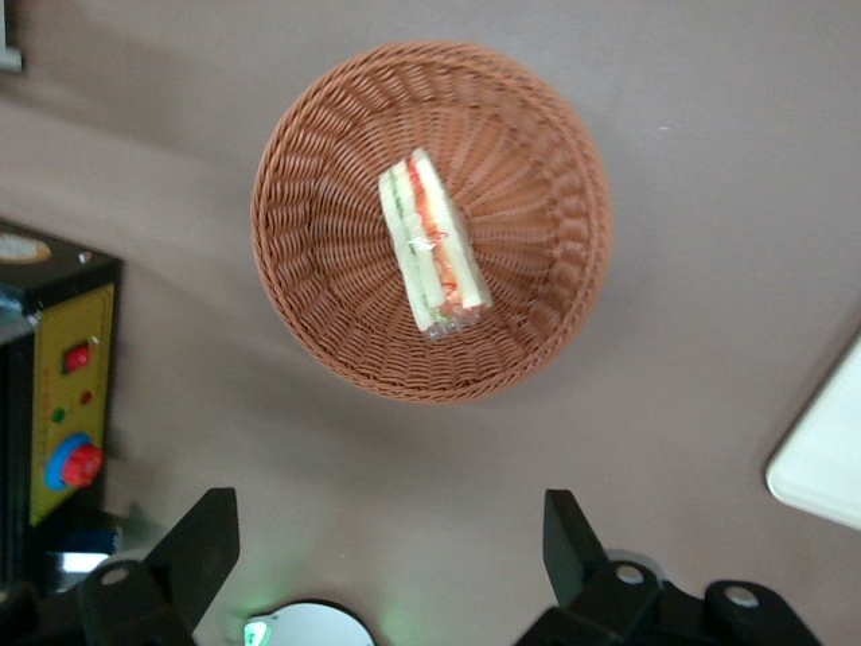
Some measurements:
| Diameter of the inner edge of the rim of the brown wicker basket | 273 mm |
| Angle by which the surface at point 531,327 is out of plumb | 29 deg |
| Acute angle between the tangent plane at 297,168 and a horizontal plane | 62 deg |
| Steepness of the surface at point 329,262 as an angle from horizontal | 5 deg |
